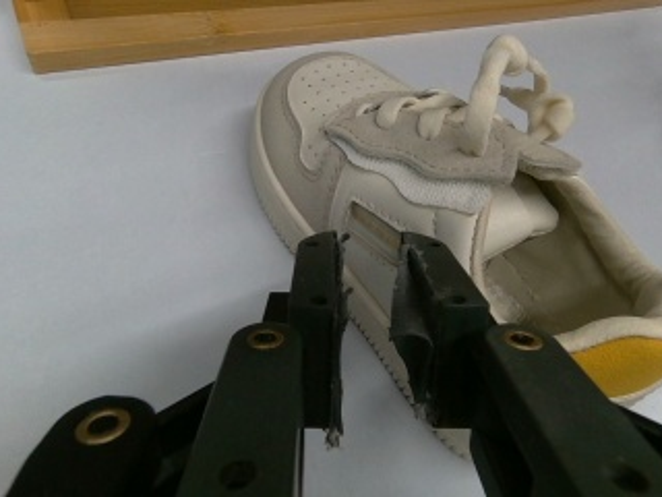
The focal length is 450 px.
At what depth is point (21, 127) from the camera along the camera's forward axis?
6.59 inches

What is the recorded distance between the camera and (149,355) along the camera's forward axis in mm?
134

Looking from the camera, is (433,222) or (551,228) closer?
(433,222)

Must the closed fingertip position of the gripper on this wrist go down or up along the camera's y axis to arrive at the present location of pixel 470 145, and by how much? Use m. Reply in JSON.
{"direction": "up", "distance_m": 0.034}

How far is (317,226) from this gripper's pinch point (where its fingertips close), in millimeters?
33

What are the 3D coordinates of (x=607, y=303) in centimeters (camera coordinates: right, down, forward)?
(8.3, 1.7, 13.5)

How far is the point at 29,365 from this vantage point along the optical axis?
126 mm

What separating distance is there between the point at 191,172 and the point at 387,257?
9.6 cm

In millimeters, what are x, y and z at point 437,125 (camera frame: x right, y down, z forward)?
(30, -35, 127)

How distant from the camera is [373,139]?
130mm

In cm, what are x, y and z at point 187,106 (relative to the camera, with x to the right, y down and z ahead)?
(-6.2, -6.1, 19.2)

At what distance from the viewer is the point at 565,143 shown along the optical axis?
239 millimetres

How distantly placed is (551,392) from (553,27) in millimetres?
324

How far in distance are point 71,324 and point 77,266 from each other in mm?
20

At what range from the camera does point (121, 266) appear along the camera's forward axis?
5.81 inches

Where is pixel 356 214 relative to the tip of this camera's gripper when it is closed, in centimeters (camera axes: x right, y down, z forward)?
(-0.3, -1.7, 0.7)

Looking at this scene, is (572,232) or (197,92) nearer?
(572,232)

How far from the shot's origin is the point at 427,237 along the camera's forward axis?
3.89 inches

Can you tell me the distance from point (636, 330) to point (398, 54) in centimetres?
19.3

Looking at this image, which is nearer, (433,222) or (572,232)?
(433,222)

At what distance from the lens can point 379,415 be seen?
140 mm

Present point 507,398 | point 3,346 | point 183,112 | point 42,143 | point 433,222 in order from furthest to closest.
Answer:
point 183,112
point 42,143
point 3,346
point 433,222
point 507,398

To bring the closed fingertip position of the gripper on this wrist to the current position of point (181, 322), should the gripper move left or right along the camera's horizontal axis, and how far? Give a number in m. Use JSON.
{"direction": "left", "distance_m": 0.057}

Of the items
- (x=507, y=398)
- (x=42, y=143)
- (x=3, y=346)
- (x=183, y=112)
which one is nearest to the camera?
(x=507, y=398)

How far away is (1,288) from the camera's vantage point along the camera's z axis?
0.443 ft

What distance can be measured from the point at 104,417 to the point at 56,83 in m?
0.172

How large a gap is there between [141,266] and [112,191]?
0.033 metres
